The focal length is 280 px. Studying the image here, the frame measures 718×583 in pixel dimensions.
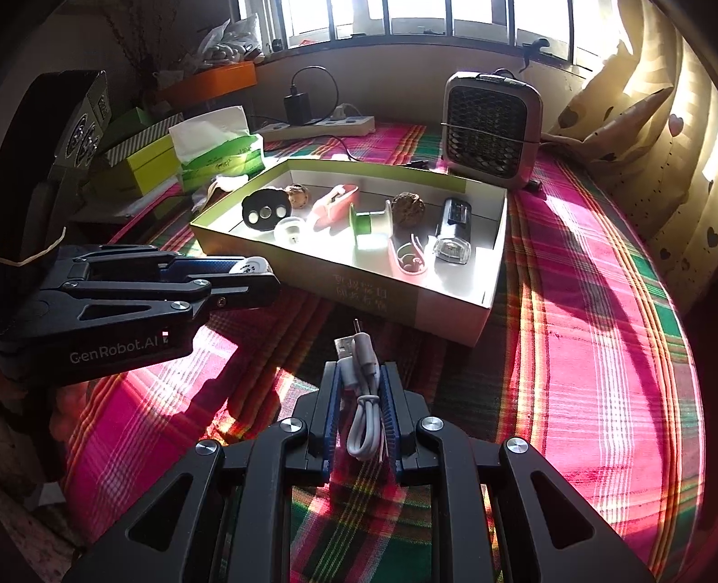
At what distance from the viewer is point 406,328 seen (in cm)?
16.4

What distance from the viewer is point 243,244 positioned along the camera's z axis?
0.607 feet

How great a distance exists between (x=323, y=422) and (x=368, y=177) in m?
0.24

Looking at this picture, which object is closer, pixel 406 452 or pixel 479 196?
pixel 406 452

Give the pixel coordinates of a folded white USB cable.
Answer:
[362,391]

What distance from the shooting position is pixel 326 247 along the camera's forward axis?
8.71 inches

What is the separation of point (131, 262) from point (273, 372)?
10.4 centimetres

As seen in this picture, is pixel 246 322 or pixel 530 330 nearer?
pixel 530 330

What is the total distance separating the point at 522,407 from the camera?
12.0 centimetres

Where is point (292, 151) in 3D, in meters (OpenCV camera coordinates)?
(-0.114, -0.241, 0.429)

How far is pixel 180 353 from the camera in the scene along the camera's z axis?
84 millimetres

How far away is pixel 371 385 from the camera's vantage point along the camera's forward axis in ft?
0.37

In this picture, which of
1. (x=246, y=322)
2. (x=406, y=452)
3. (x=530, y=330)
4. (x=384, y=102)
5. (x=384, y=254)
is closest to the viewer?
(x=406, y=452)

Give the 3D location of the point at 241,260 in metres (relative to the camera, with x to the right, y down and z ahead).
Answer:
(-0.071, -0.019, 0.159)

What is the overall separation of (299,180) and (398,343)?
237mm

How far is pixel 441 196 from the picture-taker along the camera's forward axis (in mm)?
243

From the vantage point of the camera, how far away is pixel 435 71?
45.1 centimetres
